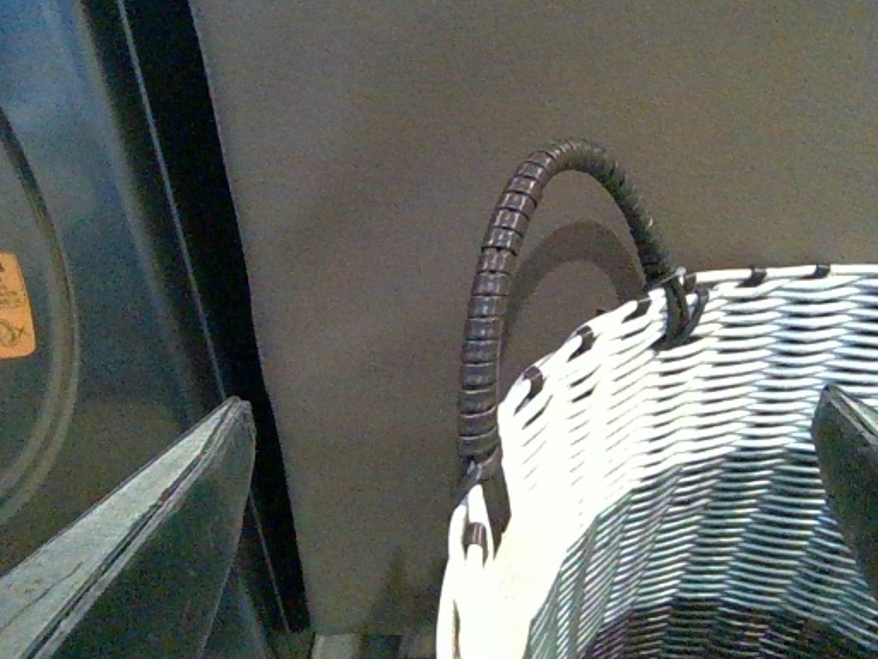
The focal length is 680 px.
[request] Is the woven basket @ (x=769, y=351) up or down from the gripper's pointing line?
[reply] down
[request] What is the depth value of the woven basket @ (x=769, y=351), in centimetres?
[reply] 32.9cm
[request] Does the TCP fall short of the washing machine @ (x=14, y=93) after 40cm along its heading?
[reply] no
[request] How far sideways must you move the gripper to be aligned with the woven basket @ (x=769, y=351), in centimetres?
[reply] right 14.1cm
